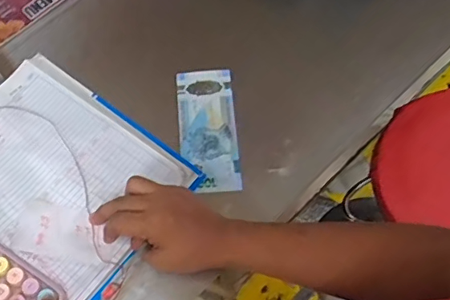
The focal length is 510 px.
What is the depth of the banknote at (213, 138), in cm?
59.0
